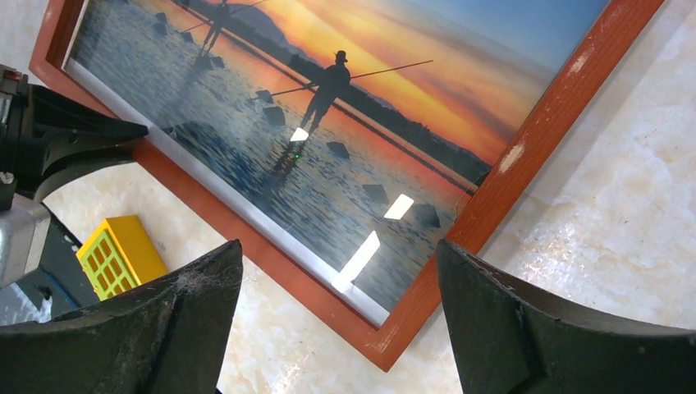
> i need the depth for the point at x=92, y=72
Looks like 347 mm.
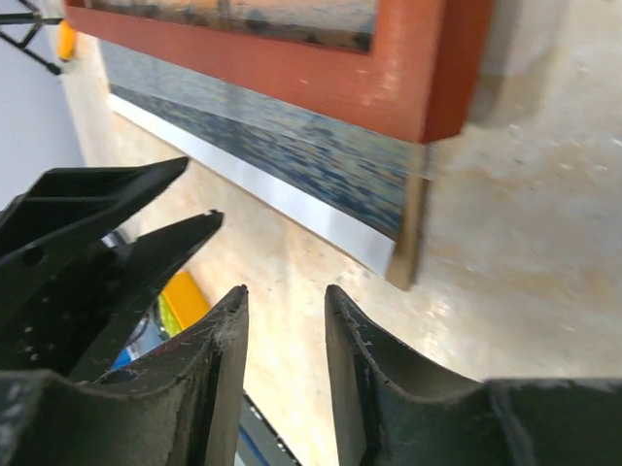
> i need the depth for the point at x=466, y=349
Looks like 152 mm.
